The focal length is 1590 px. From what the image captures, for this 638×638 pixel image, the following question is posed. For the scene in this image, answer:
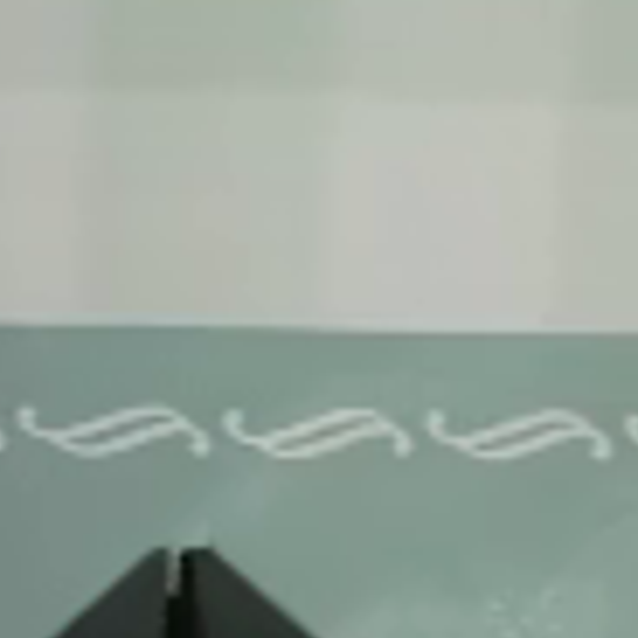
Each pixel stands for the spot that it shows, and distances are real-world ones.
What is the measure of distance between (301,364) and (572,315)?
0.160 feet

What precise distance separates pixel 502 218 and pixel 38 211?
0.267 feet

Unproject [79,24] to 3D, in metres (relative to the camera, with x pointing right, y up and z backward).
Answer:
(-0.040, 0.049, -0.261)

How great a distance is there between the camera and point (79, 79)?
0.866 feet

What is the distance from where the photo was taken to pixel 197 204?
10.78 inches

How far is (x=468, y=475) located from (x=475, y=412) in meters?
0.012

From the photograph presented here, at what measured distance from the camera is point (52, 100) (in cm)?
26.4

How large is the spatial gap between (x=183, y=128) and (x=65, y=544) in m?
0.080

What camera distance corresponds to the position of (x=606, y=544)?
0.304m

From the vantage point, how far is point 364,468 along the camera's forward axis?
0.963 ft

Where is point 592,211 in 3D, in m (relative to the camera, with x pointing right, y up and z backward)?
(0.048, 0.019, -0.285)

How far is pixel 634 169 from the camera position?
28.4cm

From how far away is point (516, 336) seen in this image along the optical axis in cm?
28.9

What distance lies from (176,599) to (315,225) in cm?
11.4

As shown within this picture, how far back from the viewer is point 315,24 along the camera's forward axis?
10.53 inches

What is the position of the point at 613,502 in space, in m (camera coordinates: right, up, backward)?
(0.054, -0.034, -0.302)

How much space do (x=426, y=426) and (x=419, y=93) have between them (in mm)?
61

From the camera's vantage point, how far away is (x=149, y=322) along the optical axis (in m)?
0.279
